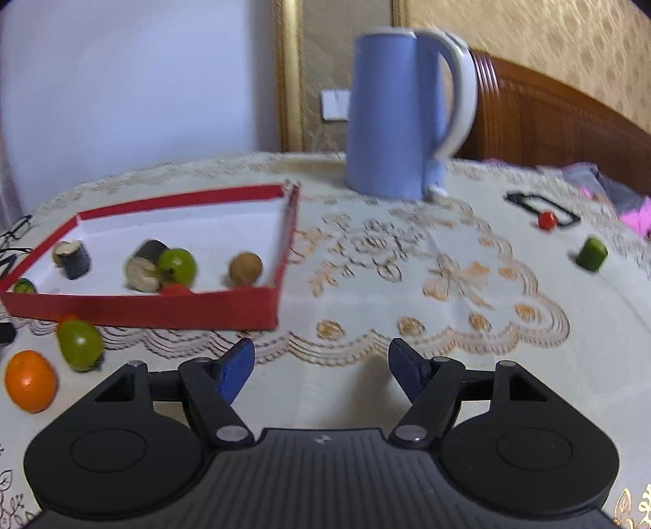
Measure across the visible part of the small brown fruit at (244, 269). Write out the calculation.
Real size ≈ 2.6 cm
Edges: (228, 269), (263, 269)
Size in pixels = 263 - 228 = 35 px
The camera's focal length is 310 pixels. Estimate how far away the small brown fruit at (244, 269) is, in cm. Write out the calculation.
Depth = focal length * real size / size in pixels = 310 * 2.6 / 35 = 23.0 cm
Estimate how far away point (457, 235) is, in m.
0.289
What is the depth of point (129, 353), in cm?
16.8
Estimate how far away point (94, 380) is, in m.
0.145
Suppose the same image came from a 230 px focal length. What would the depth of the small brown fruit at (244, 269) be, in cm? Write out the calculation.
Depth = focal length * real size / size in pixels = 230 * 2.6 / 35 = 17.1 cm
